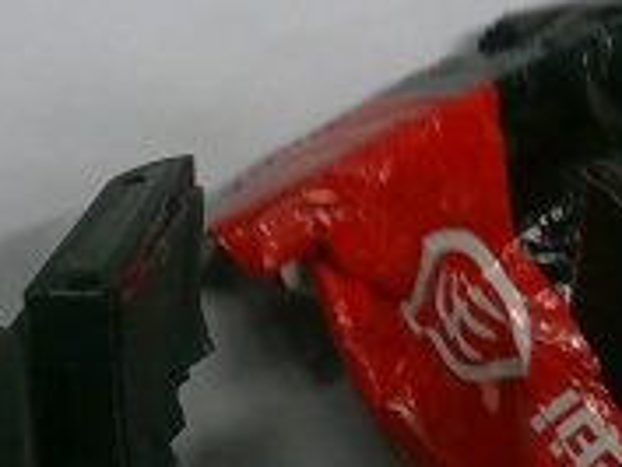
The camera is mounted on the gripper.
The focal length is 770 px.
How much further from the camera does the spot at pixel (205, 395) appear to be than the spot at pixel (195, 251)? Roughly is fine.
Depth-wise, the spot at pixel (205, 395) exceeds the spot at pixel (195, 251) by 22 mm.
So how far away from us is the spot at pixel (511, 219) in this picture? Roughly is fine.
The camera is separated from the spot at pixel (511, 219) by 111 mm.
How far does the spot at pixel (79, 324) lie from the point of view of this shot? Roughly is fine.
In camera coordinates, the spot at pixel (79, 324) has a depth of 69 mm.
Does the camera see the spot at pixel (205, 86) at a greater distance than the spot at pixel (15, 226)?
Yep
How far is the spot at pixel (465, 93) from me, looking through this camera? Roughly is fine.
Looking through the camera, the spot at pixel (465, 93) is about 118 mm away.
